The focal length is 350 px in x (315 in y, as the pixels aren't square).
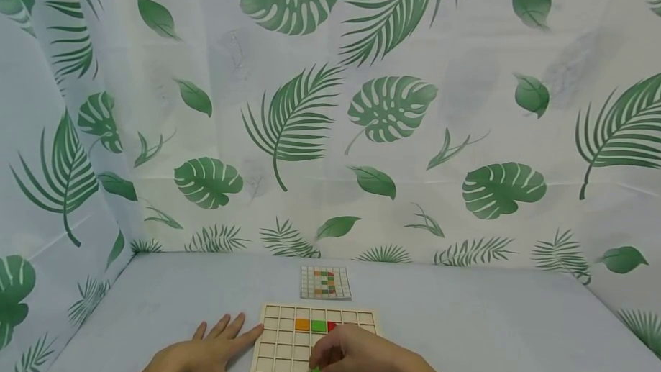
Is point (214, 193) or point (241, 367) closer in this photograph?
point (241, 367)

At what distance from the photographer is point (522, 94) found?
0.637 metres

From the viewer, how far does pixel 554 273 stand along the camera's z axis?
2.859ft

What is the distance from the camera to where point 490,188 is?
73.7 centimetres

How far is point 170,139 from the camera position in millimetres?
655

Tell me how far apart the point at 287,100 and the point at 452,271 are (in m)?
0.564

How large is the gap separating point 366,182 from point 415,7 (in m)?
0.341

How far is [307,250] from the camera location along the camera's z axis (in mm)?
842

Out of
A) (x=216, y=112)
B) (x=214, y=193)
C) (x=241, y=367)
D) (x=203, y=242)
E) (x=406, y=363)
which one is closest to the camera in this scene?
(x=406, y=363)

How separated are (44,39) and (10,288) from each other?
36.6 centimetres

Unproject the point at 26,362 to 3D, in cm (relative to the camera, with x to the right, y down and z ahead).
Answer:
(-44.2, 28.7, 44.7)

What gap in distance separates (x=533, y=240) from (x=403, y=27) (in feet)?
1.864

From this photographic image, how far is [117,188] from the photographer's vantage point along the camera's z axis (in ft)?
2.073

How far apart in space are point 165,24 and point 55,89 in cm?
24.8

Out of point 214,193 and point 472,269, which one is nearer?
point 214,193

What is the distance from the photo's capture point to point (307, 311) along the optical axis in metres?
0.684

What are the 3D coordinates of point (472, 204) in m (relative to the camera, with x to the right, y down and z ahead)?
(0.280, 0.041, 0.755)

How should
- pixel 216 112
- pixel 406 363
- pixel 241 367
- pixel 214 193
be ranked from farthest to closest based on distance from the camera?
pixel 214 193, pixel 216 112, pixel 241 367, pixel 406 363

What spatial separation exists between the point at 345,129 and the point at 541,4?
1.133ft

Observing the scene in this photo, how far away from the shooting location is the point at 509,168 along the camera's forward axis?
0.710m

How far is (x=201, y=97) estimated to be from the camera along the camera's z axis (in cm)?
61.9

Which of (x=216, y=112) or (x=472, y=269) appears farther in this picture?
(x=472, y=269)

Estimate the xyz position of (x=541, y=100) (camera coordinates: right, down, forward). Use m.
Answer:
(0.348, -0.159, 0.646)
